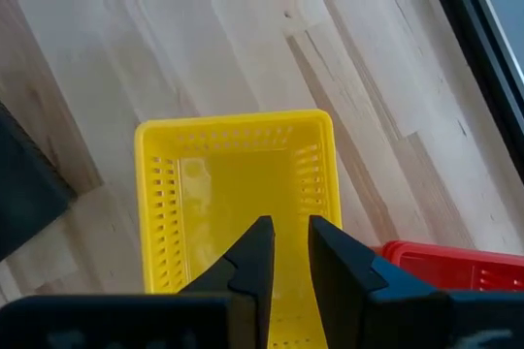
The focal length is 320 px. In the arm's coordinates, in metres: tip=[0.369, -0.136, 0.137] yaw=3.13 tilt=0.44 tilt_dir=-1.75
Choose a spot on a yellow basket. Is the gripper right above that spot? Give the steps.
Yellow basket: at (238, 184)
Where the gripper would land: (263, 212)
Error right in the image ≈ -0.019 m
Error up in the image ≈ 0.022 m
Image right, in the arm's axes = (cos(yaw), sin(yaw)) = (cos(3.13), sin(3.13)) = (-1.000, 0.012)
Image up, in the arm's axes = (-sin(yaw), cos(yaw)) = (-0.012, -1.000)
Move = error right × image right + error up × image up = -0.019 × (-1.000, 0.012) + 0.022 × (-0.012, -1.000) = (0.019, -0.022) m
Goal = tip + move = (0.369, -0.136) + (0.019, -0.022) = (0.388, -0.158) m
Length of the move = √(0.019² + (-0.022)²) = 0.029 m
Lined up (within 0.02 m)? 0.029 ≥ 0.02, so no
